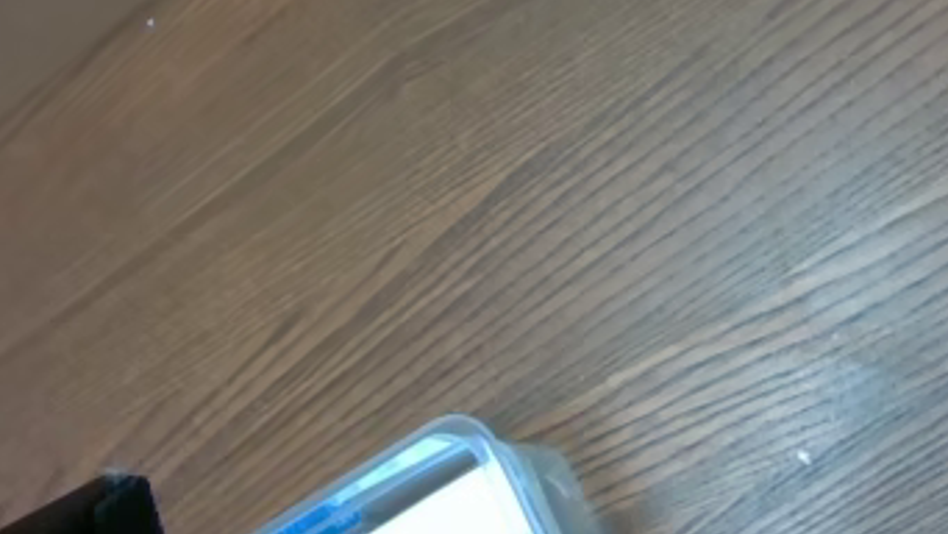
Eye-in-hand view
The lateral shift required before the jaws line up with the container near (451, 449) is 0.05 metres left.
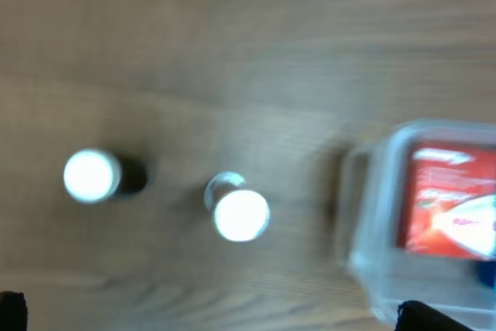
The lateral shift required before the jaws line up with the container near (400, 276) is 0.17 metres right.
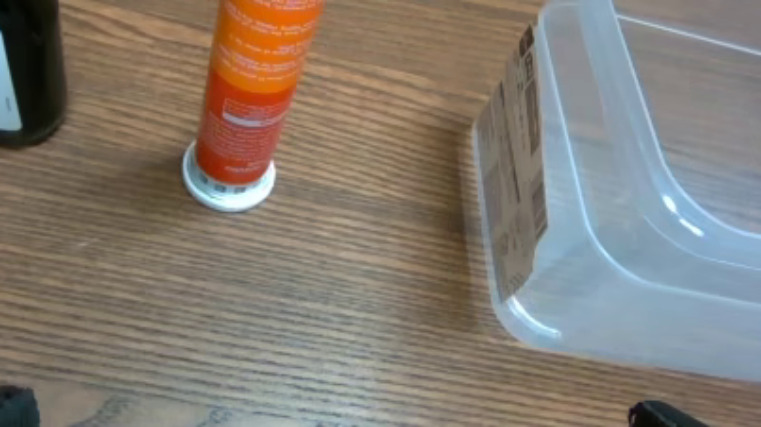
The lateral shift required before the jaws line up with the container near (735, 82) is 0.18 metres right.
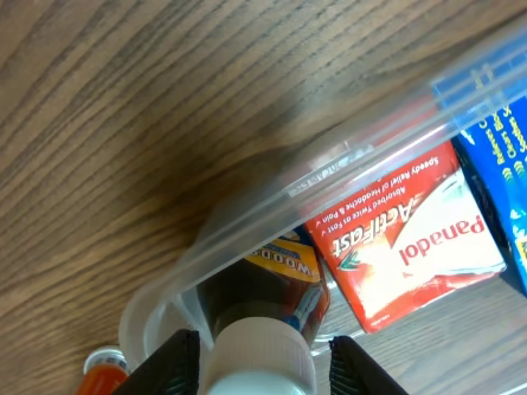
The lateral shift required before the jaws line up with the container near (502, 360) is 0.15 metres right.
